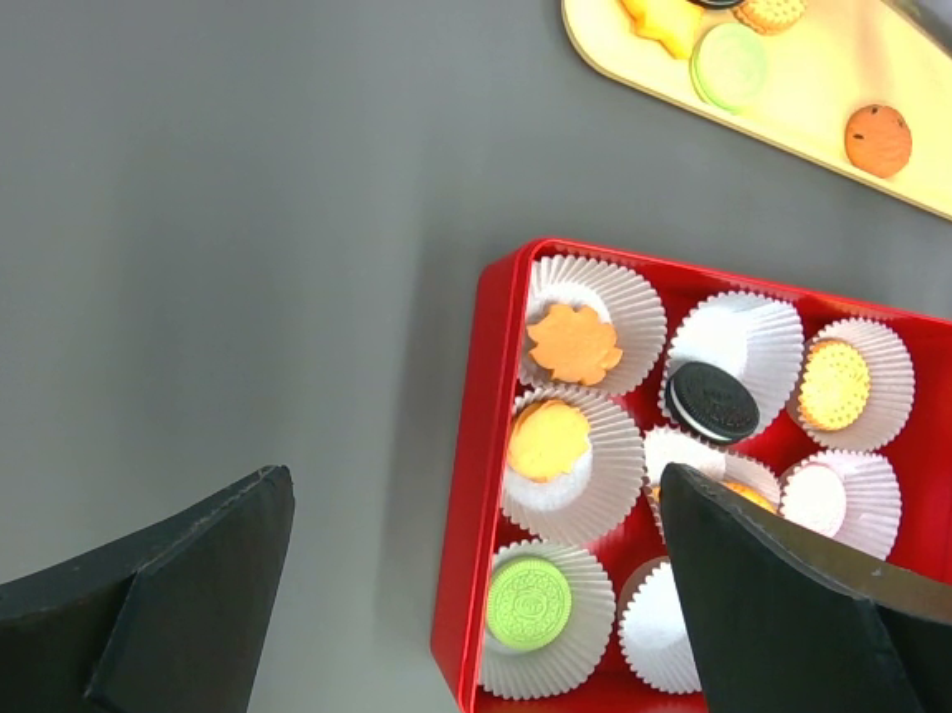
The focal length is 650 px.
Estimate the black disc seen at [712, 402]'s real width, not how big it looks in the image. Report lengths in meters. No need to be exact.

roughly 0.05 m

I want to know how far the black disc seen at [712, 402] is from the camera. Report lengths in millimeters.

roughly 314 mm

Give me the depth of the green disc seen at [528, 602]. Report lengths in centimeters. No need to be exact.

roughly 31 cm

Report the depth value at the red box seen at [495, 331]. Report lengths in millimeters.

roughly 271 mm

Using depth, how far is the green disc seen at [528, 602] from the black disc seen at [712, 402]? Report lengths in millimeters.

roughly 131 mm

